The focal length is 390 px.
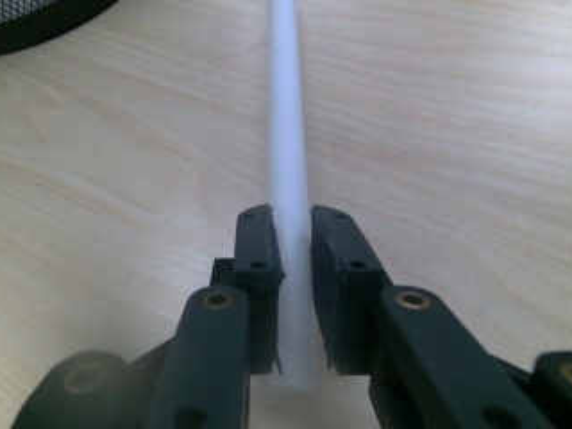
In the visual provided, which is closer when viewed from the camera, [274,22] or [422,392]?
[422,392]

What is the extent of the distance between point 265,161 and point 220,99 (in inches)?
1.73

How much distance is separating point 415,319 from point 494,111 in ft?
0.429

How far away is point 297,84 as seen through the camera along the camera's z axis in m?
0.165

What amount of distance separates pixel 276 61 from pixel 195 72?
4.6 cm

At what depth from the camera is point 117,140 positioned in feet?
0.556

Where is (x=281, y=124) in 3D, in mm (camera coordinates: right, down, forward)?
(-2, -34, 145)

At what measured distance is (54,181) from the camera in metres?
0.159

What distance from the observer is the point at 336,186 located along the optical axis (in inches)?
5.92

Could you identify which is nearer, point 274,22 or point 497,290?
point 497,290

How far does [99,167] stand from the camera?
16.2 centimetres

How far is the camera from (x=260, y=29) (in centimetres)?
20.5

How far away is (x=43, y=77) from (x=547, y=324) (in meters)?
0.243

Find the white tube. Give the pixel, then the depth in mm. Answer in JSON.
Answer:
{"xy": [288, 152], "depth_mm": 134}

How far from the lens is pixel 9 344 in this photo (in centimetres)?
12.4

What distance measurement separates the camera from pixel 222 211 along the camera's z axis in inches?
5.80

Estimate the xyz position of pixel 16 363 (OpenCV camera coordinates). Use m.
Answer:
(-0.088, 0.049, 0.120)
